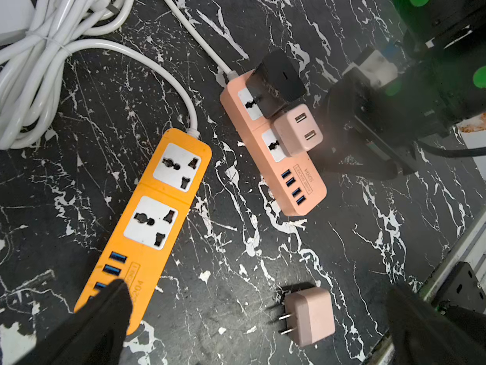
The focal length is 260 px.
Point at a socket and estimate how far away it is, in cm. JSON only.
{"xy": [290, 174], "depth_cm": 27.8}
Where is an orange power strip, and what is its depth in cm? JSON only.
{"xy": [135, 255], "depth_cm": 21.0}
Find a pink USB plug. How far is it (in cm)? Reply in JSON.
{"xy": [296, 127], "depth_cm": 24.3}
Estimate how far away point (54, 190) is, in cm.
22.2
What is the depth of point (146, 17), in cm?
28.5
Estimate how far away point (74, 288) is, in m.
0.214
